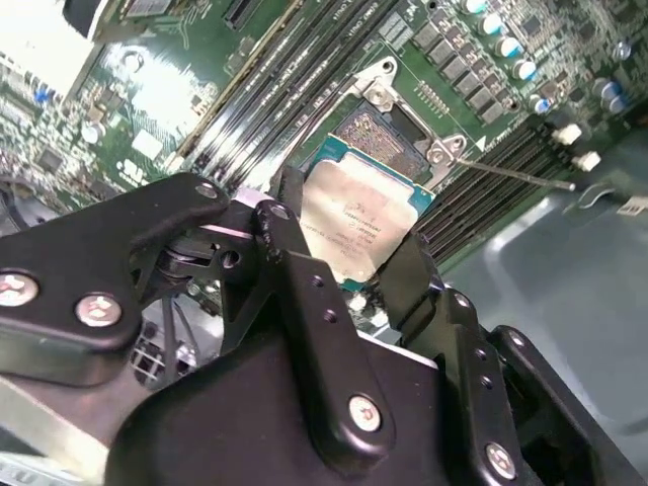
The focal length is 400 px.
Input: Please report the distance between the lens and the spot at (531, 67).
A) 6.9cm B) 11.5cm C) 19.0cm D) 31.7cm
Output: C) 19.0cm
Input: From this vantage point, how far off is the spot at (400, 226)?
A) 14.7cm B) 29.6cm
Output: A) 14.7cm
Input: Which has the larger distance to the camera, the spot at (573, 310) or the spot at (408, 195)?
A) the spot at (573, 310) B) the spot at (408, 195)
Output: A) the spot at (573, 310)
